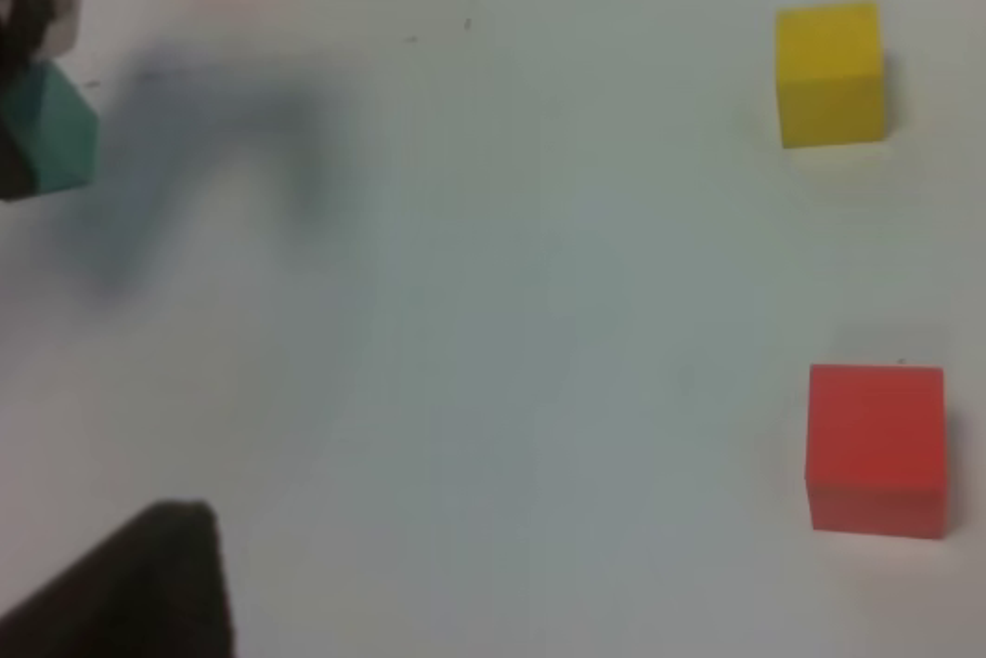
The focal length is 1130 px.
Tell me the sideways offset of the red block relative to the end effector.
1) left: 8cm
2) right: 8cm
2)
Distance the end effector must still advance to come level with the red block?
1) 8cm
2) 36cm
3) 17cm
3)
